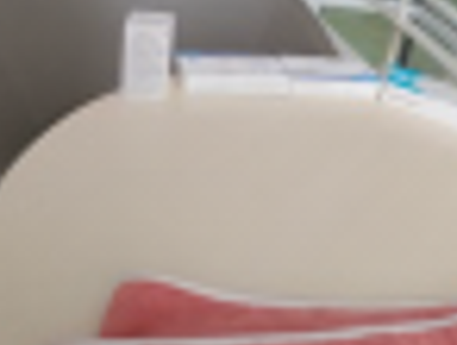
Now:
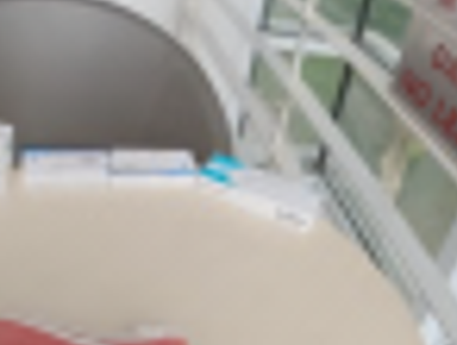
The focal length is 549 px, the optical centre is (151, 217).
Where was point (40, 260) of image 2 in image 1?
[239, 169]
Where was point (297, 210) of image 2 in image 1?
out of view
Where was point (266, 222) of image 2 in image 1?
out of view
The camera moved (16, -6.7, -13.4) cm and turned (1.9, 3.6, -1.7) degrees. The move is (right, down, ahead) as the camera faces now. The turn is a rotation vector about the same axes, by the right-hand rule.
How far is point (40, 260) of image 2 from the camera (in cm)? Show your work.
Same point in image 1: (239, 169)
Lens distortion: small
Corrected for the turn = (239, 169) rotated by (-1.9, -3.6, 1.7) degrees = (205, 190)
Disparity in x = 205 - 40 = 165 px
Pixels from centre = 205 - 151 = 54 px
Depth = (focal length · move right - pixels from centre · move ahead) / disparity = (549 · 16 - 54 · (-13.4)) / 165 = (8784 - (-723.6)) / 165 = 9507.6 / 165 = 57.6 cm
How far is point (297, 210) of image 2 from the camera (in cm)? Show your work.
Same point in image 1: out of view, so can't triangulate
Depth by eye ≈ 66.5 cm
